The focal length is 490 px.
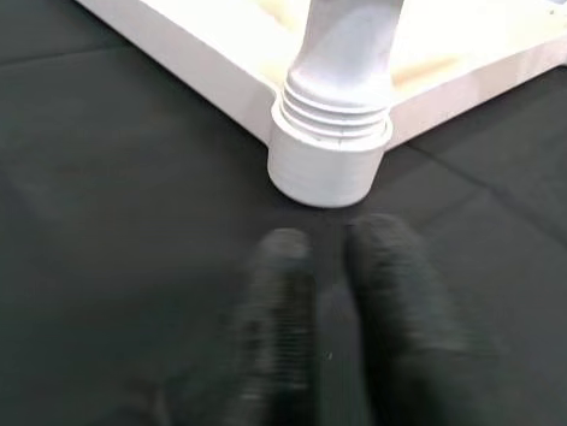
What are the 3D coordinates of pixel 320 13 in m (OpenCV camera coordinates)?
(0.013, -0.069, 0.165)

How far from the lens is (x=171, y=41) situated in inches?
9.81

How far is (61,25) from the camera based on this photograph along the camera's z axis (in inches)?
11.62

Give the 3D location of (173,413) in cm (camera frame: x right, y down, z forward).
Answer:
(-1.8, 3.2, 8.1)

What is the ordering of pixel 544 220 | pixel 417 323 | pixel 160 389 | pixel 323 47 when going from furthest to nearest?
pixel 544 220 > pixel 323 47 > pixel 160 389 > pixel 417 323

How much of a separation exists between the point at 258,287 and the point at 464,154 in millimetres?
214

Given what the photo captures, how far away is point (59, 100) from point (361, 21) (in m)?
0.155

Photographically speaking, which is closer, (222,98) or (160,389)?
(160,389)

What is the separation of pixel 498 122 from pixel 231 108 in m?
0.176

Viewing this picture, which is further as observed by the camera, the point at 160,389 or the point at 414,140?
the point at 414,140

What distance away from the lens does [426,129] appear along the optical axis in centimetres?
25.4

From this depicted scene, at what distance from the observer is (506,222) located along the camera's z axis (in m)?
0.224

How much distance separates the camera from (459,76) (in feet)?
0.882

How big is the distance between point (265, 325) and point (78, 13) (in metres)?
0.307

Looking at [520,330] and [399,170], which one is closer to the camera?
[520,330]

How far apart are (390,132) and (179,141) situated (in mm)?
94

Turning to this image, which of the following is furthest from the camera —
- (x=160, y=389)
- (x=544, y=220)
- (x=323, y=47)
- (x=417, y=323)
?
(x=544, y=220)

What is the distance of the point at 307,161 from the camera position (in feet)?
0.615

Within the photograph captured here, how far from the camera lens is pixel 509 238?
0.215 metres

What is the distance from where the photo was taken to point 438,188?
23.2 cm

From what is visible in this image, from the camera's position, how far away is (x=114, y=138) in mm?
218

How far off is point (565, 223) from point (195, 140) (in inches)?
7.10

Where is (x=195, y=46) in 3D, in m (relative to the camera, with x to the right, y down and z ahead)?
(-0.043, -0.081, 0.235)
